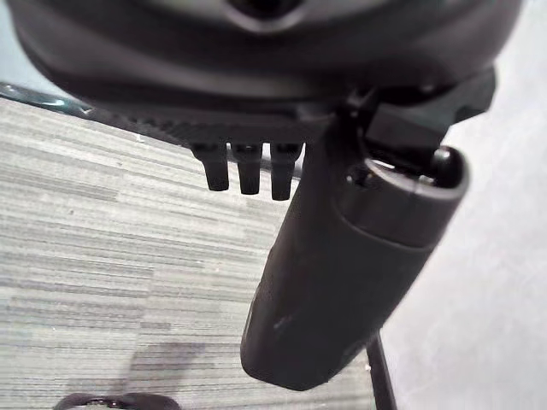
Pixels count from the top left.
The estimated depth of the spot at (524, 12) from the camera is 527 millimetres.
Relative to the camera, the spot at (97, 338) sits at a depth of 496 millimetres.
In camera coordinates, the spot at (266, 114) has a depth of 69 millimetres.
The spot at (104, 234) lies at a distance from the spot at (114, 325) of about 206 millimetres.
A string stretched from the spot at (524, 12) to the spot at (97, 338) would measure 1102 millimetres.
